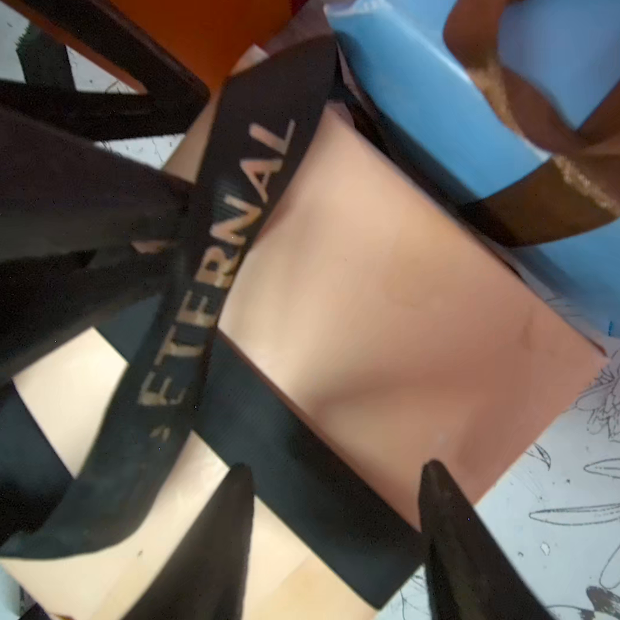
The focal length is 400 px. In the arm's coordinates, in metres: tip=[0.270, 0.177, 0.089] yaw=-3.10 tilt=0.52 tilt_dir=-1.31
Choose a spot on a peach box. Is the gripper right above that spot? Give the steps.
Peach box: at (391, 295)
Where the gripper would land: (344, 458)
Offset right in the image: about 0.013 m
Offset up in the image: about 0.043 m
Image right, in the arm's axes = (cos(yaw), sin(yaw)) = (cos(-3.10), sin(-3.10)) = (-0.999, -0.042)
Image up, in the arm's axes = (-sin(yaw), cos(yaw)) = (0.042, -0.999)
Move = offset right * image right + offset up * image up = 0.013 * (-0.999, -0.042) + 0.043 * (0.042, -0.999) = (-0.011, -0.044) m
Target = tip + move = (0.270, 0.177) + (-0.011, -0.044) = (0.259, 0.133) m
Distance to move = sqrt((-0.011)^2 + (-0.044)^2) = 0.045 m
Lined up (within 0.02 m)? 0.045 >= 0.02, so no
